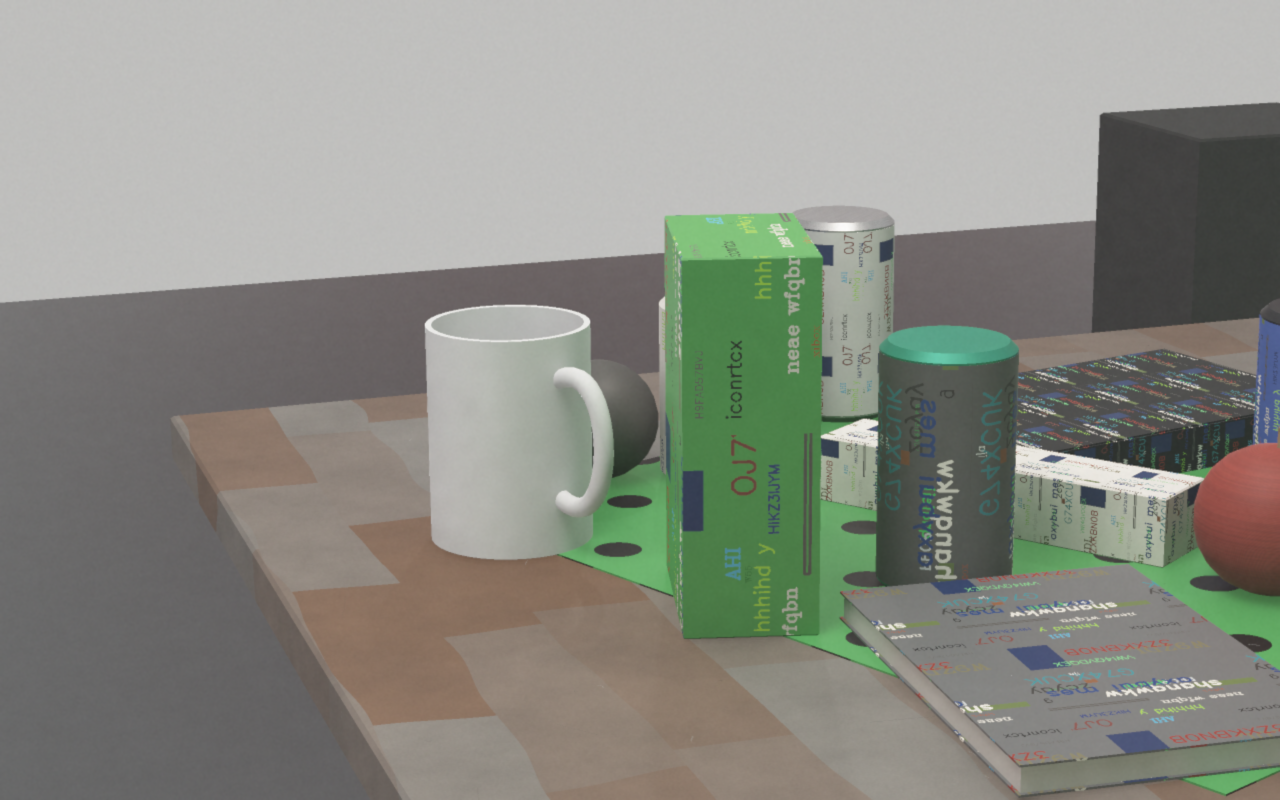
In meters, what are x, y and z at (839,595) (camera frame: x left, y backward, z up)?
(-0.096, -1.210, -0.094)

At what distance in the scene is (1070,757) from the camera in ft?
3.215

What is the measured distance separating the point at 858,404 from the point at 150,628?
217.5cm

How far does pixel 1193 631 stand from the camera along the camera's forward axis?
1117mm

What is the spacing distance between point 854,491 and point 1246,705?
1.153 ft

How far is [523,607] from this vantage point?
3.937 ft

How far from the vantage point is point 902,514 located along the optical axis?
1.192 metres

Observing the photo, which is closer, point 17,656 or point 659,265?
point 17,656

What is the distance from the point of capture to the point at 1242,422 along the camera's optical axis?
4.665ft

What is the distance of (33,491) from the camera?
4157 mm

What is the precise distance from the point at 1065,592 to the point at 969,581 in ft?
0.150

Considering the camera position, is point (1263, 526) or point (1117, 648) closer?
point (1117, 648)

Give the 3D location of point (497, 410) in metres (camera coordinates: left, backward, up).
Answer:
(0.071, -1.248, -0.005)

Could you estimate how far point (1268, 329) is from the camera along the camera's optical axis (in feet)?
4.267

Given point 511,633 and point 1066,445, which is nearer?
point 511,633

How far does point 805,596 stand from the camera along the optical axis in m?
1.150

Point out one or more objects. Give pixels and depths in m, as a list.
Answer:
- can (946, 455): 1.176 m
- mug (514, 431): 1.251 m

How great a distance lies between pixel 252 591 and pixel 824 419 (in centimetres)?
38.8
